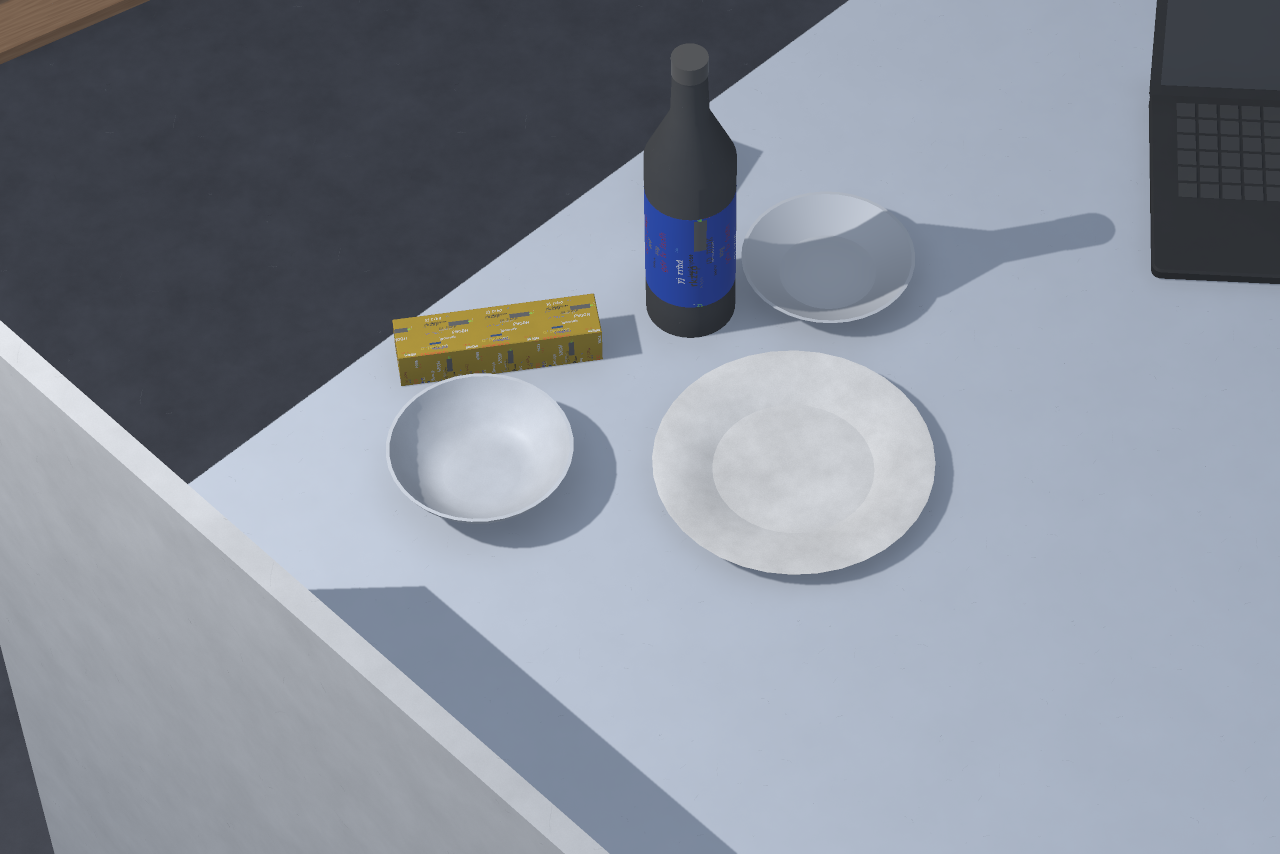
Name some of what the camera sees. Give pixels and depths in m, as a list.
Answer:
- bottle (690,208): 2.999 m
- bowl (479,448): 3.053 m

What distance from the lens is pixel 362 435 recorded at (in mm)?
3068

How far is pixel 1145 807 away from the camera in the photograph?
111.57 inches

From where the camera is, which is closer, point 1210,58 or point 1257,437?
point 1257,437

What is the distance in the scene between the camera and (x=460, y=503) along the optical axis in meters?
3.02

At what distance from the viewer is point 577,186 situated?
4.13m

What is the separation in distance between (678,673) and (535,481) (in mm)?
219

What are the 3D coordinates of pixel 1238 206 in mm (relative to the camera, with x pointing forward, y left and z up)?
(3195, -516, 190)

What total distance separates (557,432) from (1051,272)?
46.1cm

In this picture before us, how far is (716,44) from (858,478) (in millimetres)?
1329

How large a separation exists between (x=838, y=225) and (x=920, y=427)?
23.5 cm

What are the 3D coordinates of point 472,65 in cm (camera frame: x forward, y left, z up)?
(424.8, 19.2, 41.5)

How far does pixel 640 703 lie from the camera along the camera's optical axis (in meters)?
2.90

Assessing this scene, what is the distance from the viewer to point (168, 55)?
426.4 centimetres

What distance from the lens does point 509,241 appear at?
4.08 meters

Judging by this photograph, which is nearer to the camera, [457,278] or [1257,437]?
[1257,437]

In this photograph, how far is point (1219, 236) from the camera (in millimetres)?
3174
